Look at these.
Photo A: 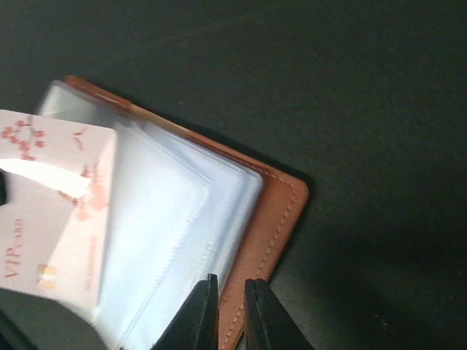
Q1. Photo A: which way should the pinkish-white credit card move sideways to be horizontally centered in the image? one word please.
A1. right

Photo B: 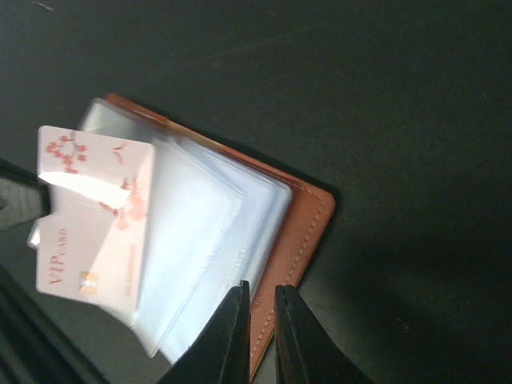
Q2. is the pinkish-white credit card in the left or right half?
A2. left

